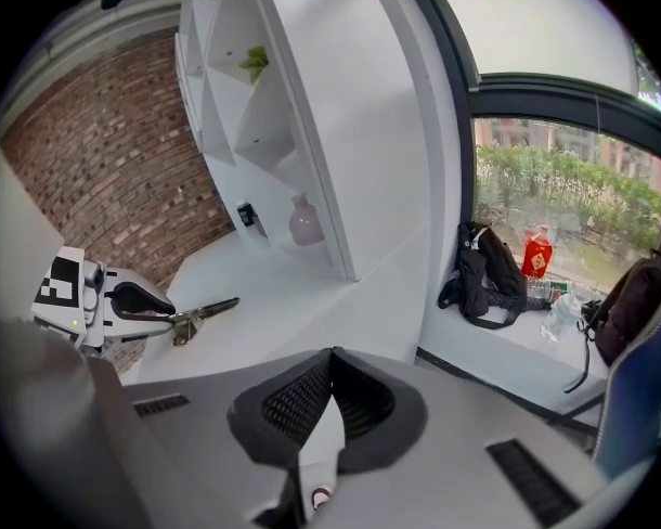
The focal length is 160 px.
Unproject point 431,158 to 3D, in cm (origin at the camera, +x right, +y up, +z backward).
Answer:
(21.7, 23.1, -28.5)

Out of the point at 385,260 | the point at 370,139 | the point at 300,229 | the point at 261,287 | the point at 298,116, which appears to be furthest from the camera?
the point at 300,229

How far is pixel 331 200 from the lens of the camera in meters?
0.15

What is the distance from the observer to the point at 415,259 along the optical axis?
294 millimetres

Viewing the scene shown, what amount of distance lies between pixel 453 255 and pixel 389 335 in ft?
1.43

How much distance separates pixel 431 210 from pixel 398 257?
209mm

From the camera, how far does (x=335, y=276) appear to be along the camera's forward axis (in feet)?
0.70

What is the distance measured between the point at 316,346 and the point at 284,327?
4.5cm

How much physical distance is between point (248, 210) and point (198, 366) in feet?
2.77

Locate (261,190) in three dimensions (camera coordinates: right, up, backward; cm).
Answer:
(-16.0, 17.2, -34.8)

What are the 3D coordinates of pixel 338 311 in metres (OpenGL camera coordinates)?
(0.009, -0.055, -0.185)

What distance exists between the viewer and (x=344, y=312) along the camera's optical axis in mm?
192

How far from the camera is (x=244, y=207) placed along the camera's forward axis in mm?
805

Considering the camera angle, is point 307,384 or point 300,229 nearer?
point 307,384

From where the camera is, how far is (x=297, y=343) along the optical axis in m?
0.16

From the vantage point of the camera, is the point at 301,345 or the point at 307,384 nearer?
the point at 307,384

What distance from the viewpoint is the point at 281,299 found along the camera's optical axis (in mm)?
208

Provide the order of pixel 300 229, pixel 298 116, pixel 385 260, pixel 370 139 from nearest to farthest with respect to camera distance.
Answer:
1. pixel 298 116
2. pixel 370 139
3. pixel 385 260
4. pixel 300 229

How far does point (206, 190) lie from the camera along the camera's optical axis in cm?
83.5

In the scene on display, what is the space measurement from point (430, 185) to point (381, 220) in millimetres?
236

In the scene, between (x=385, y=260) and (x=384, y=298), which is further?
(x=384, y=298)

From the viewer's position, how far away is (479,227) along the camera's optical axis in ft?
1.45

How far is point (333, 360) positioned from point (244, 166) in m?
0.40
